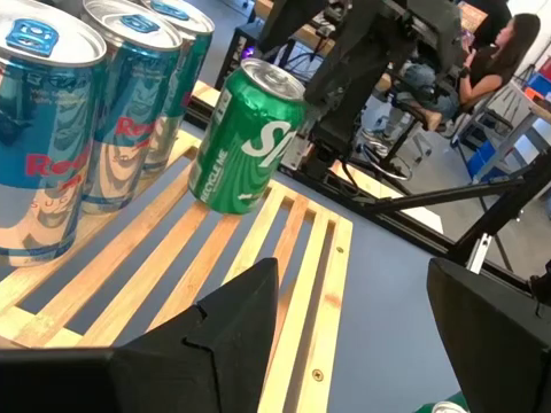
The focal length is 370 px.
Question: If the image were wrongly displayed as its mirror image, which way would one look from the green Sprite can at 258,116 to find the silver-and-blue can at 29,53, left or right?
Answer: right

Question: If a sonar at the camera pinged, whose echo would come back first, the green Sprite can at 258,116 or the silver-and-blue can at 29,53?
Answer: the silver-and-blue can

Question: If the arm reached for the image centre instead of the silver-and-blue can at 29,53, which way would it need to shift to reach the silver-and-blue can at 29,53, right or left?
Answer: left

